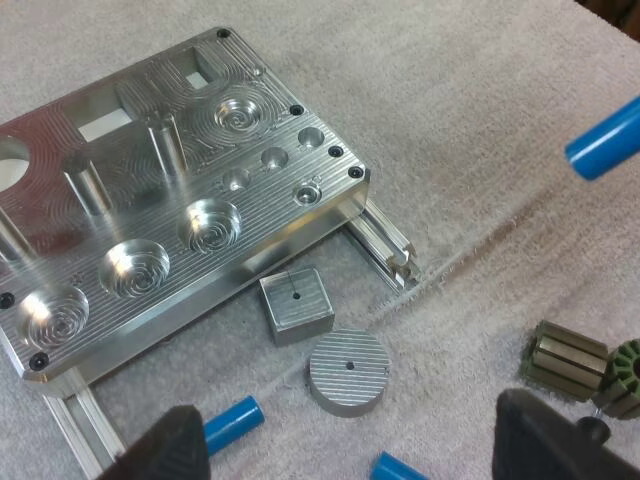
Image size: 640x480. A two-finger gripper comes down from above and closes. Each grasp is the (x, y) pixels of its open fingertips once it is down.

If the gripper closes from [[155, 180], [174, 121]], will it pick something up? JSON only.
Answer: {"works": true}

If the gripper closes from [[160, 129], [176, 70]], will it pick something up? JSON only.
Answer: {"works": false, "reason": "misses"}

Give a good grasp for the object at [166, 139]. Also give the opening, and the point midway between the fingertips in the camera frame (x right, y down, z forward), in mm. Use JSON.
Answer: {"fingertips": [[160, 184], [179, 119]], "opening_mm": 54, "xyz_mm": [-104, -65, 393]}

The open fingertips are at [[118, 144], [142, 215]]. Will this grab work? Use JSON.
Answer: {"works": false, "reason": "slips"}

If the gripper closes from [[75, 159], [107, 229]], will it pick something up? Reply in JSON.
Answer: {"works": true}

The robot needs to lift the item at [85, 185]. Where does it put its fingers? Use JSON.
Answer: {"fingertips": [[61, 206], [121, 181]]}

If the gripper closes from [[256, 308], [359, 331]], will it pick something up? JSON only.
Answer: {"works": false, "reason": "finger_hits_object"}

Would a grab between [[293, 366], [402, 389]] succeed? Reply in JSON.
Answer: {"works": true}

